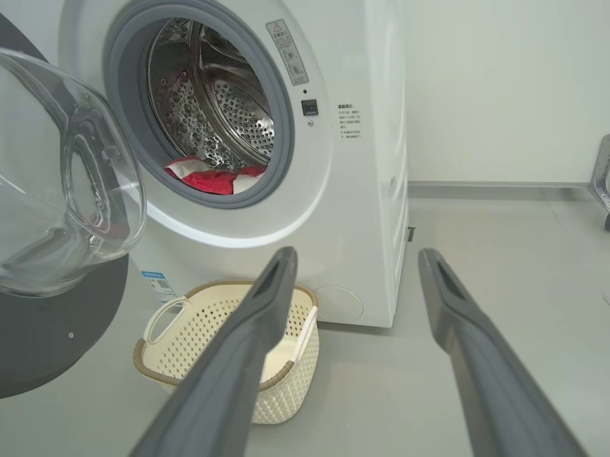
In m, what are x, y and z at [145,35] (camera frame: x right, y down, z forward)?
(-0.245, -0.299, 0.530)

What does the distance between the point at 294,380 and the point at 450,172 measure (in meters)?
0.832

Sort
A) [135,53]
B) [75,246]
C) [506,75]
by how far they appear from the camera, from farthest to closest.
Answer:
[506,75] > [135,53] > [75,246]

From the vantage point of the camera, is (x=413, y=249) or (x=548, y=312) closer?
(x=548, y=312)

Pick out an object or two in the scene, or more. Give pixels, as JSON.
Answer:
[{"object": "basket", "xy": [206, 329]}]

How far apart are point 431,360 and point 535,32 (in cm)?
85.0

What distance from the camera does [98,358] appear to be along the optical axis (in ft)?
2.454

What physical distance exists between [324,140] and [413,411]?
1.495 feet

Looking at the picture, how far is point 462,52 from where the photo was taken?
32.42 inches

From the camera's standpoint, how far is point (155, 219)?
2.158 feet

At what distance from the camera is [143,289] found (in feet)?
3.189

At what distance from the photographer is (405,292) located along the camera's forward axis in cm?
72.8

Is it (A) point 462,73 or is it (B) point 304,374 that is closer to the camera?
(B) point 304,374

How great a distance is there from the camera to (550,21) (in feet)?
2.346

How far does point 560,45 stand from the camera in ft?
2.388

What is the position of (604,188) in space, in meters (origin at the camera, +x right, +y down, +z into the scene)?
(0.903, -0.126, 0.824)

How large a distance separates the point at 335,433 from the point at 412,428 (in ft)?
0.404

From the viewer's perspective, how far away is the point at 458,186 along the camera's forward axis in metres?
1.077
